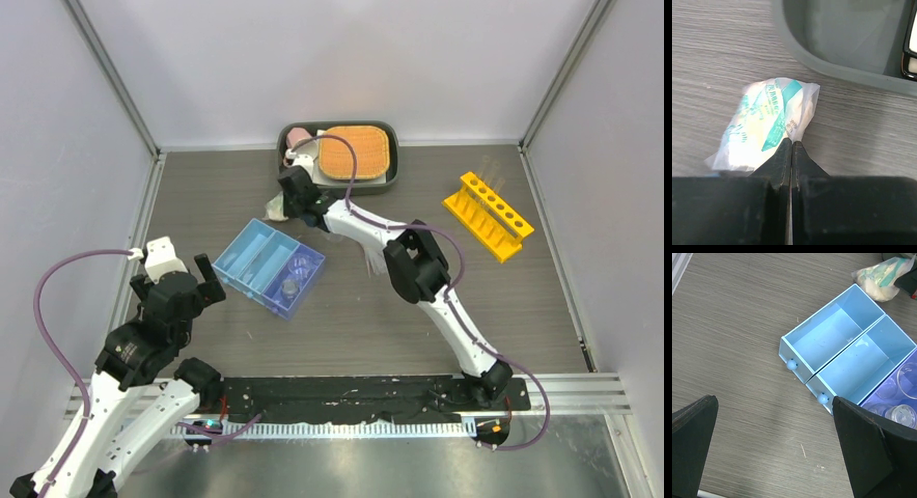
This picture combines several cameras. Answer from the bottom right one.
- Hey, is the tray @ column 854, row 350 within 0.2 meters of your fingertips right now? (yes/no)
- no
